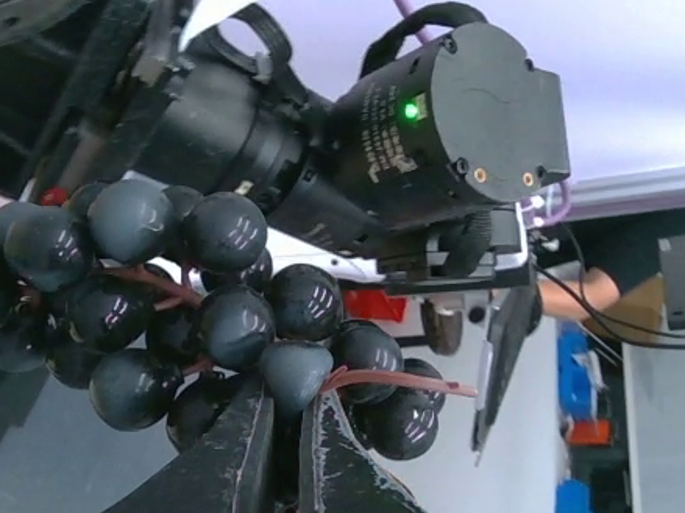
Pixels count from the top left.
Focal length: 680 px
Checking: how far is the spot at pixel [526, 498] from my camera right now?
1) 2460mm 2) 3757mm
1)
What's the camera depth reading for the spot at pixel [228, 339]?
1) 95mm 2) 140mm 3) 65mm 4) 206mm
2)
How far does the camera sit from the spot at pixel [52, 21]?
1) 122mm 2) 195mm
2)
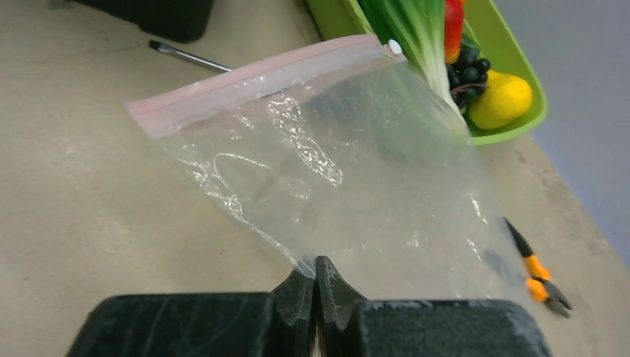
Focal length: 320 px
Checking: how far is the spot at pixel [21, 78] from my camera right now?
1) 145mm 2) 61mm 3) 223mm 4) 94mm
3)
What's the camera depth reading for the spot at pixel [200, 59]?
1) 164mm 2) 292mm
2)
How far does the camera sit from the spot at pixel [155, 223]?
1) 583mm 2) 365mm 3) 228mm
3)
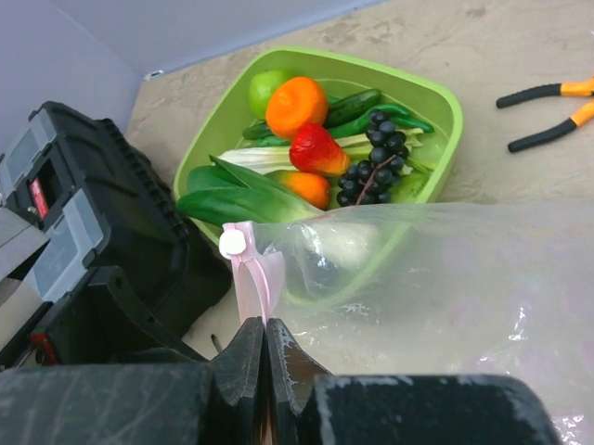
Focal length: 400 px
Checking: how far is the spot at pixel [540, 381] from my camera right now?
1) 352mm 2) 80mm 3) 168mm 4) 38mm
1)
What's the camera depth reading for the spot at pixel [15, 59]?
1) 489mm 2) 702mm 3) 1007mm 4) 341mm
2)
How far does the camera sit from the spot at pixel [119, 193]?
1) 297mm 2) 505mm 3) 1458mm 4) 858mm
2)
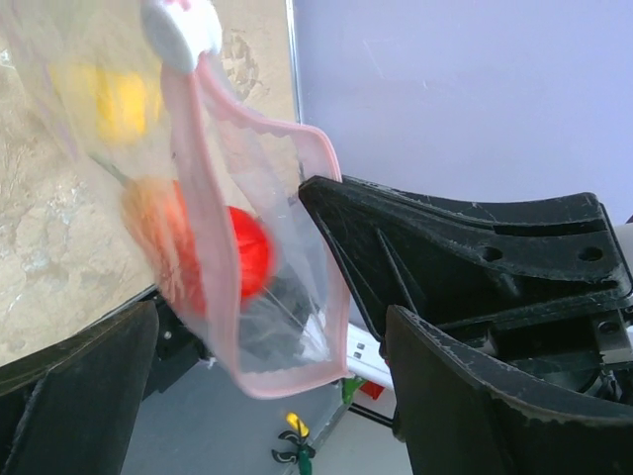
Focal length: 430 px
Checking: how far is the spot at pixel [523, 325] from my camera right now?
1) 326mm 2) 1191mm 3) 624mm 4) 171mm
4)
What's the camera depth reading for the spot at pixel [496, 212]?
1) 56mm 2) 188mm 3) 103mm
2)
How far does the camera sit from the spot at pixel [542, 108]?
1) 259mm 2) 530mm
2)
